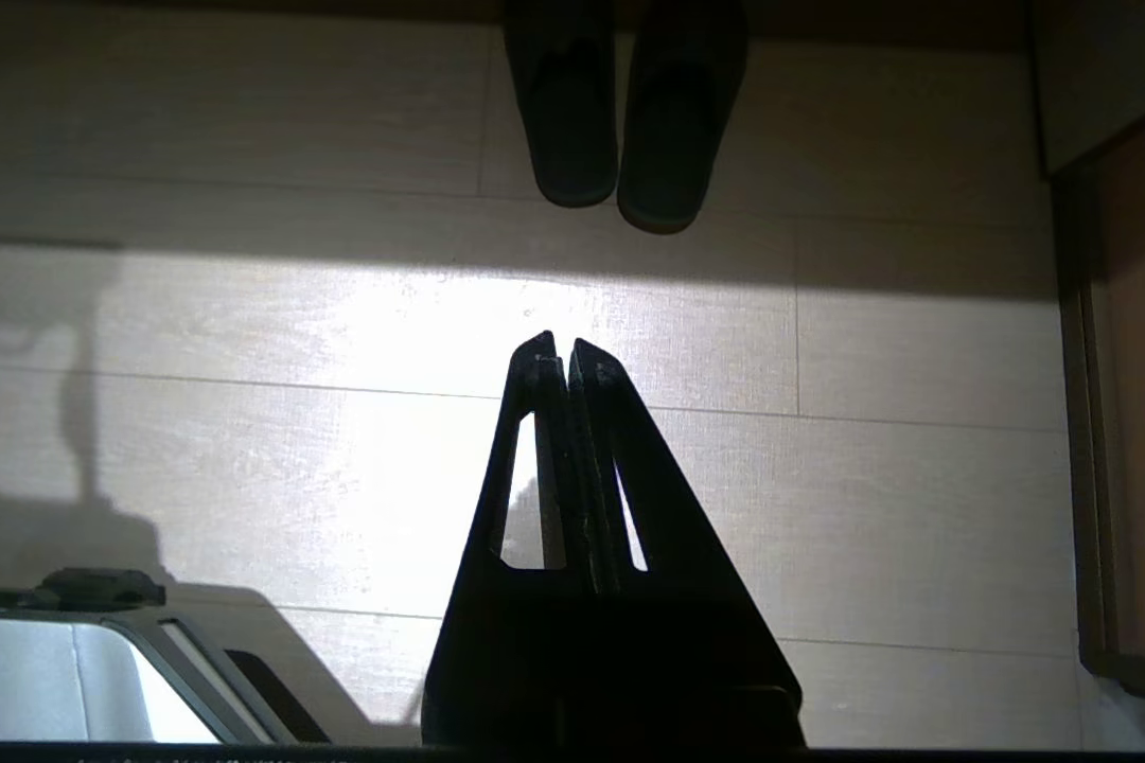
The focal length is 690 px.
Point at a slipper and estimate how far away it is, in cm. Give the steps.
Position in the image: (548, 93)
Edge pixels: (517, 104), (614, 101)
Apparent size = √((614 − 517)² + (104 − 101)²) = 97 px
Real size ≈ 9.4 cm
Distance from the camera = focal length × real size / apparent size = 690 × 9.4 / 97 = 66.9 cm
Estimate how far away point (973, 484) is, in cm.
61.3
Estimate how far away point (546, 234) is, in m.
0.655
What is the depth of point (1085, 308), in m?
0.619
